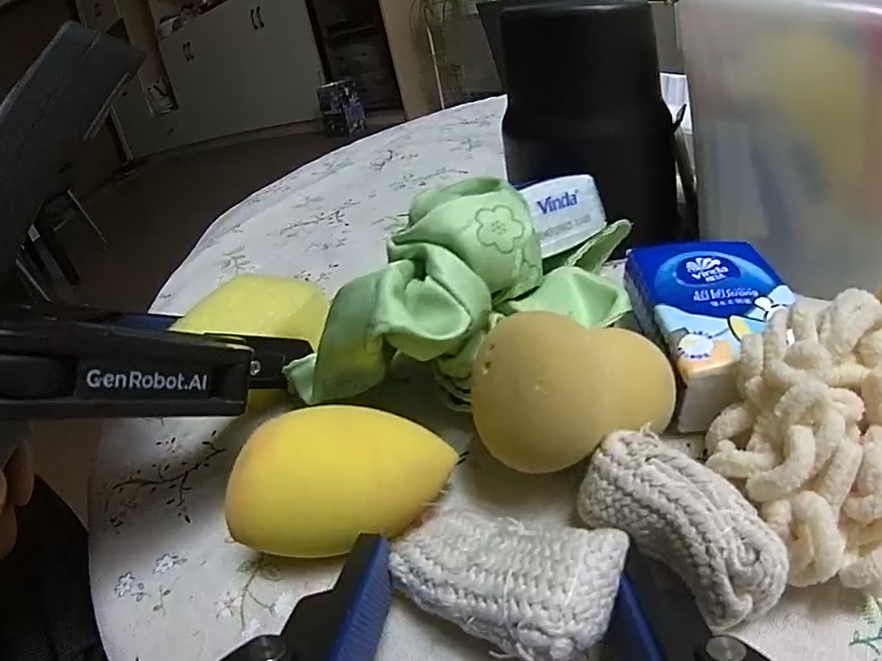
i need the depth for the green cloth at x=464, y=265
A: 0.067 m
B: 0.131 m

B

check: width of the yellow egg-shaped sponge at x=321, y=476 < 0.02 m?
A: No
B: Yes

A

distance from the white knitted cloth at x=646, y=488 to the yellow egg-shaped sponge at x=321, y=476?
A: 0.099 m
B: 0.071 m

B

